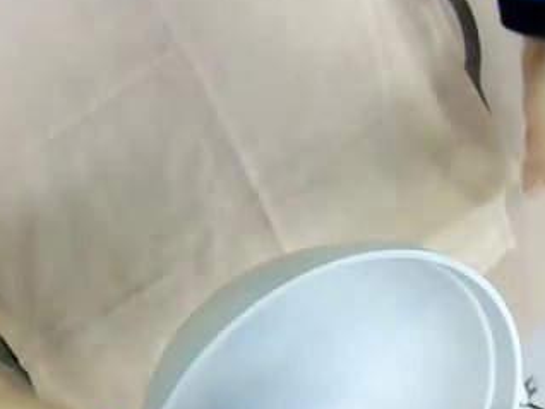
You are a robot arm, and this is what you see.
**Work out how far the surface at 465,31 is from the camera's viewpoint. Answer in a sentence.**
The depth at the surface at 465,31 is 45.6cm.

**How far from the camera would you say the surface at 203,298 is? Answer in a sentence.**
The camera is separated from the surface at 203,298 by 41.6cm.

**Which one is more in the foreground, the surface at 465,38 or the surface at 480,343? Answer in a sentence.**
Comparing how far the surface at 465,38 and the surface at 480,343 are from the camera, the nearer is the surface at 480,343.

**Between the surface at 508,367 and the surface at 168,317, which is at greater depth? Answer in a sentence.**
Of the surface at 508,367 and the surface at 168,317, the one farther from the camera is the surface at 168,317.

